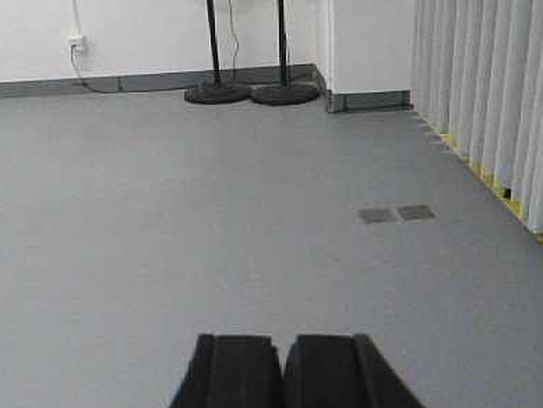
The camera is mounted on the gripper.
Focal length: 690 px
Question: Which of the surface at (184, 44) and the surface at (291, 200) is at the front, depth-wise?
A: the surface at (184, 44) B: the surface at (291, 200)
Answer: B

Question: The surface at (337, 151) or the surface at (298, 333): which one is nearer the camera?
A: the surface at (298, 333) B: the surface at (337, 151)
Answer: A

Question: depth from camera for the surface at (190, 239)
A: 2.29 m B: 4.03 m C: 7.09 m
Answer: A

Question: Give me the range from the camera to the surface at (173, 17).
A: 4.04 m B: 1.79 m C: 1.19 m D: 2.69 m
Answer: A

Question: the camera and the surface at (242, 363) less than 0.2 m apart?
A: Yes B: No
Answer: A

